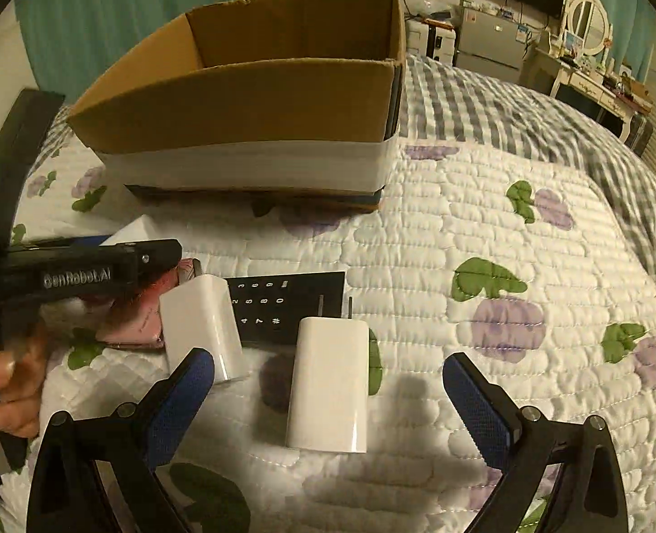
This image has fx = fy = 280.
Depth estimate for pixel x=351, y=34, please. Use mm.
roughly 198 mm
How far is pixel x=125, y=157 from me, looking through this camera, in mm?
roughly 139 mm
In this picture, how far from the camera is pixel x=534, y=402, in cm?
roughly 9.8 cm
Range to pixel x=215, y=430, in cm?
roughly 11.2 cm
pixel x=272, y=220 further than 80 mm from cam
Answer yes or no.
yes
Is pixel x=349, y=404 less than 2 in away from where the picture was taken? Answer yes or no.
no
